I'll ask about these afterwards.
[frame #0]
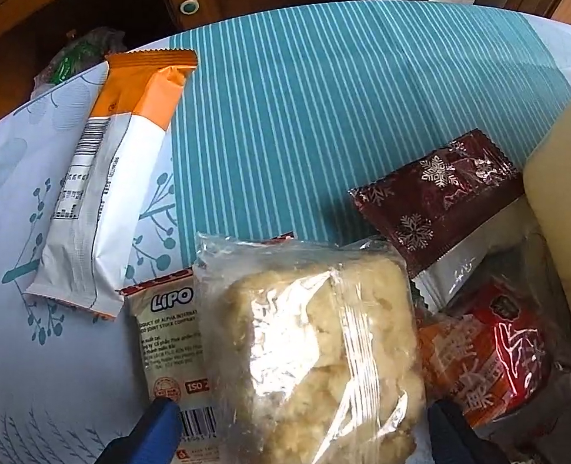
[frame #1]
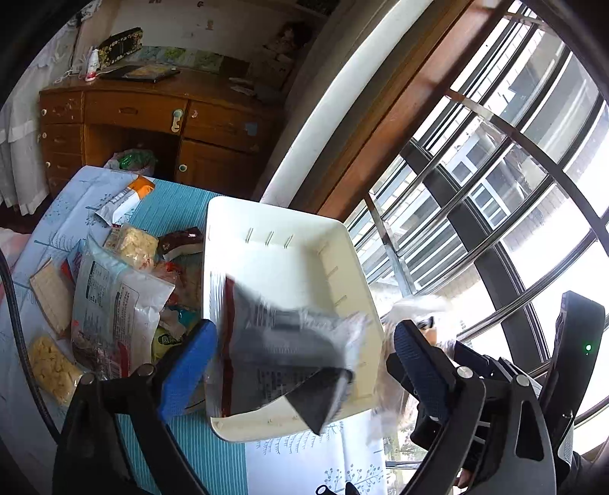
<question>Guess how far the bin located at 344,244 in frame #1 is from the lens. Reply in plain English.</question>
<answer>Roughly 42.4 centimetres from the viewpoint.</answer>
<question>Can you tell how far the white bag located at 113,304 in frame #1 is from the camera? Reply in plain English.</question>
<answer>About 17.7 centimetres from the camera.</answer>
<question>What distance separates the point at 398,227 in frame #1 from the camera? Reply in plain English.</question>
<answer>It's about 55.4 centimetres away.</answer>
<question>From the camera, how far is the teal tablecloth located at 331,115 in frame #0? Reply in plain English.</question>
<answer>Roughly 15.9 centimetres.</answer>
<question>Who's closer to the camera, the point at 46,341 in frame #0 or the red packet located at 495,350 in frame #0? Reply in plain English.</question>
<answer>The red packet located at 495,350 in frame #0 sits closer.</answer>
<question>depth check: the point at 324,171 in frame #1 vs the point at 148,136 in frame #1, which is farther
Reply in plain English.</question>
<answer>The point at 148,136 in frame #1 is more distant.</answer>
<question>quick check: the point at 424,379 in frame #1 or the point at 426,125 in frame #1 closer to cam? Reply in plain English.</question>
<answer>Going with the point at 424,379 in frame #1.</answer>
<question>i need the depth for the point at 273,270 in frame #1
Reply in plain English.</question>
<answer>The point at 273,270 in frame #1 sits about 40.8 centimetres away.</answer>
